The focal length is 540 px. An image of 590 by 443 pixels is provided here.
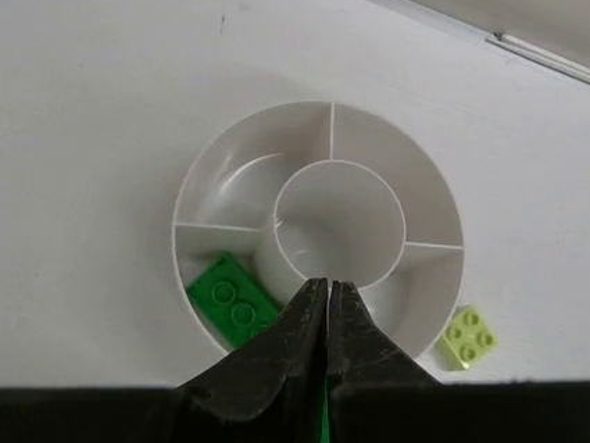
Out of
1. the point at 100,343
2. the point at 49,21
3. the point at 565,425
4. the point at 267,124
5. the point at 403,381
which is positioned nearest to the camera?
the point at 565,425

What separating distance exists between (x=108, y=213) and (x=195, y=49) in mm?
128

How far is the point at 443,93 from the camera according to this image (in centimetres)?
41.5

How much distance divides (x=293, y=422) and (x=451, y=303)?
0.683ft

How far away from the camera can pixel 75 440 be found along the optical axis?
3.3 cm

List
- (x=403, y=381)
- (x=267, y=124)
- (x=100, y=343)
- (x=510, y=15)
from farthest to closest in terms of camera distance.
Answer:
(x=510, y=15)
(x=100, y=343)
(x=267, y=124)
(x=403, y=381)

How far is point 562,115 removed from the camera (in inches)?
17.03

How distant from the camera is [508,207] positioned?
399 mm

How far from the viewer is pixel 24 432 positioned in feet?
0.110

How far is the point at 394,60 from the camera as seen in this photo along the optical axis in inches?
16.28

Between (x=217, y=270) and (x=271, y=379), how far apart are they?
0.725 feet

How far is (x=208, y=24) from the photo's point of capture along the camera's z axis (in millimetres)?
391

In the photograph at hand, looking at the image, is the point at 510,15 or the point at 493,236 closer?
the point at 493,236

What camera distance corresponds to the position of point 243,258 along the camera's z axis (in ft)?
0.997

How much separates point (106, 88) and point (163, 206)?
8.7 centimetres

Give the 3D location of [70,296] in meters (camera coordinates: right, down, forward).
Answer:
(-0.130, 0.044, 0.328)

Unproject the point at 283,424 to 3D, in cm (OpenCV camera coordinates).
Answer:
(-0.1, 2.6, 7.0)

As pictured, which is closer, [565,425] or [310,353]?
[565,425]

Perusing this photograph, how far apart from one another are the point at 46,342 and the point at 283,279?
15.4cm

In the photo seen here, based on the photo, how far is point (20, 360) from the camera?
12.37 inches

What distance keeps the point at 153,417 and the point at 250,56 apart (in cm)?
37.9

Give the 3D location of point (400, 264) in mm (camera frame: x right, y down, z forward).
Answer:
(63, 26, 319)

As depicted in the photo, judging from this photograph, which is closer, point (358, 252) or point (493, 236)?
point (358, 252)
